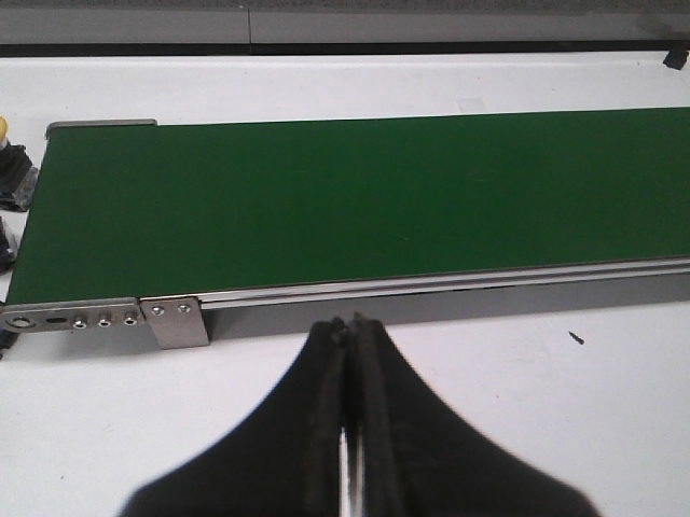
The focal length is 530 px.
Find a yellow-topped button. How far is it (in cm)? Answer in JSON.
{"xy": [9, 162], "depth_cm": 40.4}
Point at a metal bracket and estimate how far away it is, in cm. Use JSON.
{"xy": [174, 319], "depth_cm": 33.9}
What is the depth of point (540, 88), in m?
0.574
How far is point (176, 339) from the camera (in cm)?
36.2
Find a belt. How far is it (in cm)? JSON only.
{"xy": [356, 198], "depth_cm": 37.7}
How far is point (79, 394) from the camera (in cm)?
35.1
